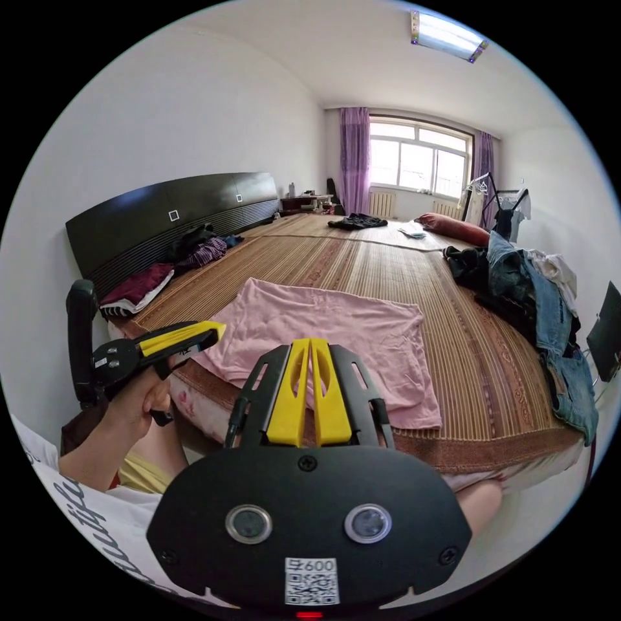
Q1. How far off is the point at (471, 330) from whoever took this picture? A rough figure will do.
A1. 1.1 meters

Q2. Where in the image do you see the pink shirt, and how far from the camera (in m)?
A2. (336, 330), 1.2 meters

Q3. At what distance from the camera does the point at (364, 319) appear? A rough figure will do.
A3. 1.3 meters

